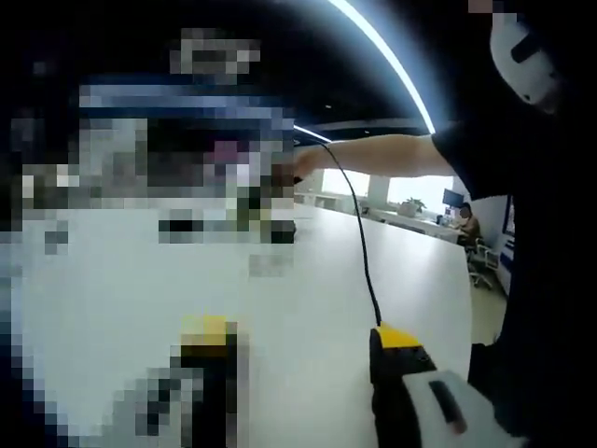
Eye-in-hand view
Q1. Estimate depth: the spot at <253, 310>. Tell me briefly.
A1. Its depth is about 163mm.

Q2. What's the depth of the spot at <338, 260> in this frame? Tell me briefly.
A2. Estimated at 323mm.

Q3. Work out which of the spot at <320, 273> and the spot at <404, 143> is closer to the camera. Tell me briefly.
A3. Closer: the spot at <320, 273>

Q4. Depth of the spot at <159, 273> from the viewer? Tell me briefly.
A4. Depth: 181mm.

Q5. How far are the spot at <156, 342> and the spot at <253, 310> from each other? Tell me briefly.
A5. roughly 91mm

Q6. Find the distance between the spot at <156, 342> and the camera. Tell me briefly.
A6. Estimated at 93mm.

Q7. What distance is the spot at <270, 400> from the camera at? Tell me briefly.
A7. It's 79mm away.

